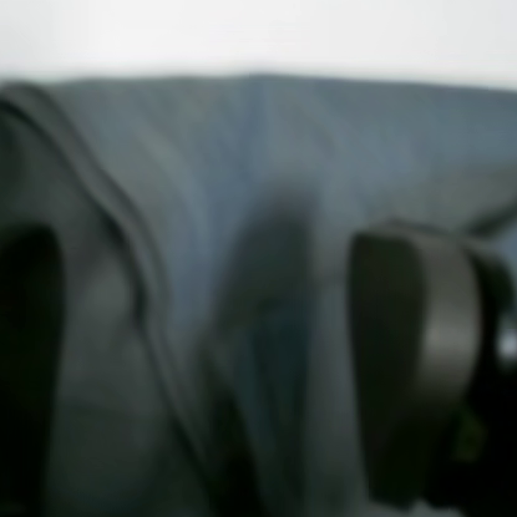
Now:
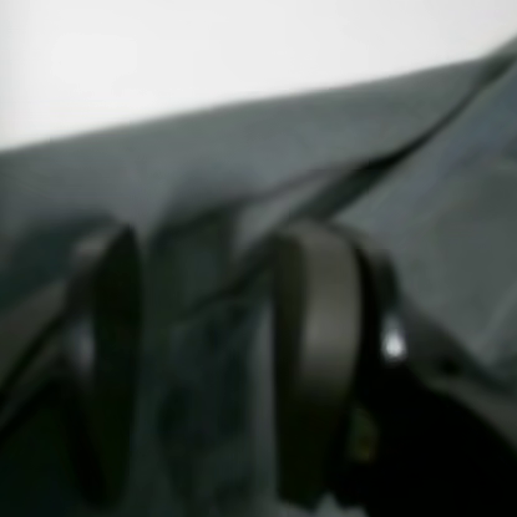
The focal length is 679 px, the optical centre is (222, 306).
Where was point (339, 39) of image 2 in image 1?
out of view
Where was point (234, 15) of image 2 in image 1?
[481, 12]
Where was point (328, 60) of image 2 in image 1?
out of view
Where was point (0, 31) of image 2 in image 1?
out of view
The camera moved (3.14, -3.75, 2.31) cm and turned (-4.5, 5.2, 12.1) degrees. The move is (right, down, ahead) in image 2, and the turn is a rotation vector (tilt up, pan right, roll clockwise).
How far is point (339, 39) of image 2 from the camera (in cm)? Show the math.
Same point in image 1: out of view, so can't triangulate
Depth ≈ 17.4 cm
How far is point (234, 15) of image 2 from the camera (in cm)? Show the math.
Same point in image 1: (481, 12)
Lens distortion: small
With the camera's turn undone = (481, 12) rotated by (4.5, -5.2, -12.1) degrees = (349, -87)
Shift in x = 349 - 234 = 115 px
Pixels from centre = 349 - 222 = 127 px
Depth = (focal length · move right - pixels from centre · move ahead) / shift = (679 · 3.14 - 127 · 2.31) / 115 = (2132.06 - 293.37) / 115 = 1838.69 / 115 = 16.0 cm
